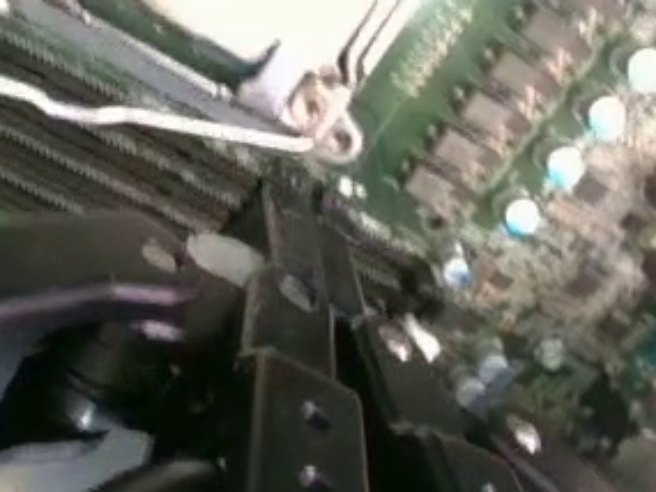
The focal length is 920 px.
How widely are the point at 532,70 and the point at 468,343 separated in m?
0.075

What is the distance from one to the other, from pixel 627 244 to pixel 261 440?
0.170 m

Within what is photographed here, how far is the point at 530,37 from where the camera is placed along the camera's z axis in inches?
7.81

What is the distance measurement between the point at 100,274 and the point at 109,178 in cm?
11.2

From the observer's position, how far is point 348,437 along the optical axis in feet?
0.304

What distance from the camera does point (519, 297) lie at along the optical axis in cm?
23.8

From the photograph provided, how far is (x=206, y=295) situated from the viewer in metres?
0.117

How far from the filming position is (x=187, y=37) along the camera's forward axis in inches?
7.60

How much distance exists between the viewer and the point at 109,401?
10.4 centimetres

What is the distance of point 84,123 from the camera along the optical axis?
20.0cm

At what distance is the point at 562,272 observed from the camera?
235 mm

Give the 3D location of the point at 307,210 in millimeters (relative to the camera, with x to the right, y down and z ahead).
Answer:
(-4, -6, 154)

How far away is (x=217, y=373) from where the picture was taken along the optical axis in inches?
4.34

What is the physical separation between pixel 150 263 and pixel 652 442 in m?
0.167

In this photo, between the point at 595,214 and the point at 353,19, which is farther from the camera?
the point at 595,214

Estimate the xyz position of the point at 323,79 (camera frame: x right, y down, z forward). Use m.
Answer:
(-0.001, -0.036, 0.199)

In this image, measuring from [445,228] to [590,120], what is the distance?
4.1 cm

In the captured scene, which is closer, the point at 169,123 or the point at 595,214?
the point at 169,123

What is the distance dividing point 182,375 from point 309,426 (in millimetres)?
26

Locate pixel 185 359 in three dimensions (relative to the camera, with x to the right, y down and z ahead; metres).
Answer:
(-0.017, 0.014, 0.110)
